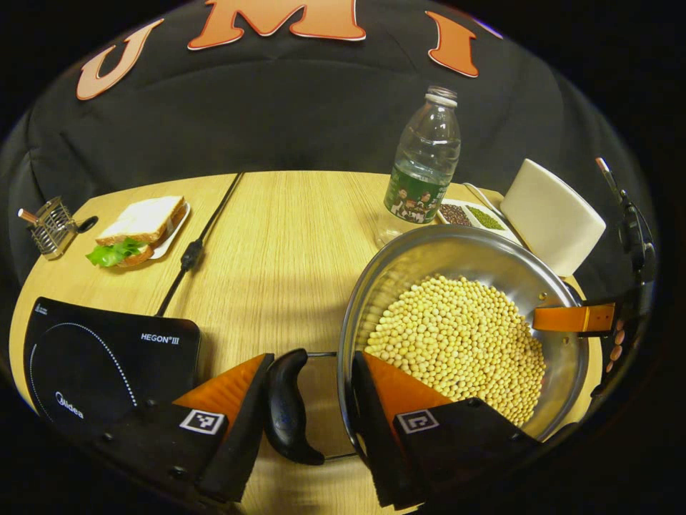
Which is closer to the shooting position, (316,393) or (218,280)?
(316,393)

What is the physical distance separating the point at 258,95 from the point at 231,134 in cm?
10.4

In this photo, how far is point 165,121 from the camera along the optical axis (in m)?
0.258

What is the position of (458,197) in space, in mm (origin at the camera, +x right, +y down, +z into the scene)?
(251, -141, 424)

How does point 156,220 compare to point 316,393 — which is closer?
point 316,393

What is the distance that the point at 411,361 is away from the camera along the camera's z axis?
16.6 cm

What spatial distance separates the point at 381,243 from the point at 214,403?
0.835 ft

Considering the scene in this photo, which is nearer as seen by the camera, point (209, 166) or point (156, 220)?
point (156, 220)

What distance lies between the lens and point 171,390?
0.301 feet

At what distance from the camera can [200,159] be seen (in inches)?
14.31

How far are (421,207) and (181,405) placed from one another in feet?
0.853

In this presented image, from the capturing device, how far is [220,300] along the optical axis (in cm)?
19.4

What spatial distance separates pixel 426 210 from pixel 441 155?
2.74 inches

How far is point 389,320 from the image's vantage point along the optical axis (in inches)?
7.45

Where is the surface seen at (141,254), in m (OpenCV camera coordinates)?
(-0.235, -0.004, 0.190)

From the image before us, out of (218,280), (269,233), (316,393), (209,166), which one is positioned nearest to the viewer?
(316,393)

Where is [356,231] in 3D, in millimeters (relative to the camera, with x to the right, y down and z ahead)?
(19, -39, 301)

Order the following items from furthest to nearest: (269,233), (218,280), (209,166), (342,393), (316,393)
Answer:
(209,166) → (269,233) → (218,280) → (316,393) → (342,393)

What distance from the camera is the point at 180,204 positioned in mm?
266

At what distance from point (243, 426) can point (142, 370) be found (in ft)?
0.364

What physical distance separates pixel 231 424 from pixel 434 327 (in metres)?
0.182

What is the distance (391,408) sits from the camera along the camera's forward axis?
0.252 ft

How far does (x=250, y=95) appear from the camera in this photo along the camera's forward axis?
271 millimetres
